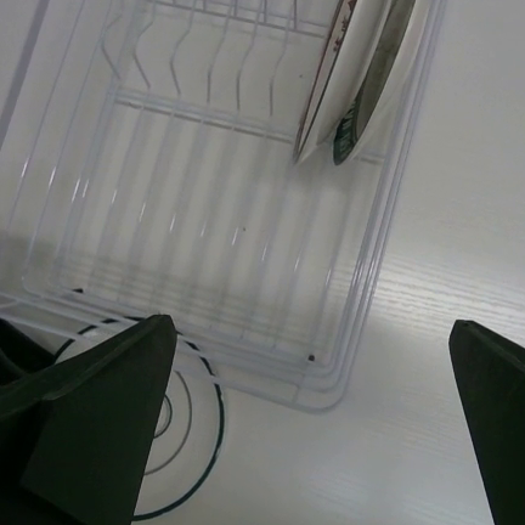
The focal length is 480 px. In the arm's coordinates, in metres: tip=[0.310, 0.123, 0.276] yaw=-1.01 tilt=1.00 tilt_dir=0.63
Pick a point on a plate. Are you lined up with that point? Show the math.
Plate: at (390, 66)
Going straight down, the gripper lands at: (345, 328)
Error right in the picture ≈ 0.038 m
Error up in the picture ≈ 0.173 m
Picture right, in the arm's axes = (cos(yaw), sin(yaw)) = (cos(-1.01), sin(-1.01)) = (0.532, -0.847)
Picture up, in the arm's axes = (-sin(yaw), cos(yaw)) = (0.847, 0.532)
Move = error right * picture right + error up * picture up = 0.038 * (0.532, -0.847) + 0.173 * (0.847, 0.532) = (0.167, 0.060) m
New position = tip + move = (0.310, 0.123) + (0.167, 0.060) = (0.477, 0.183) m
Distance to move = sqrt(0.167^2 + 0.060^2) = 0.177 m
Lined up (within 0.02 m)? 0.177 >= 0.02, so no
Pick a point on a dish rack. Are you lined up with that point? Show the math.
Dish rack: at (142, 191)
Going straight down, the gripper lands at: (345, 328)
Error right in the picture ≈ -0.193 m
Error up in the picture ≈ 0.133 m
Picture right, in the arm's axes = (cos(yaw), sin(yaw)) = (cos(-1.01), sin(-1.01)) = (0.532, -0.847)
Picture up, in the arm's axes = (-sin(yaw), cos(yaw)) = (0.847, 0.532)
Move = error right * picture right + error up * picture up = -0.193 * (0.532, -0.847) + 0.133 * (0.847, 0.532) = (0.010, 0.234) m
New position = tip + move = (0.310, 0.123) + (0.010, 0.234) = (0.320, 0.357) m
Distance to move = sqrt(0.010^2 + 0.234^2) = 0.234 m
Lined up (within 0.02 m)? 0.234 >= 0.02, so no
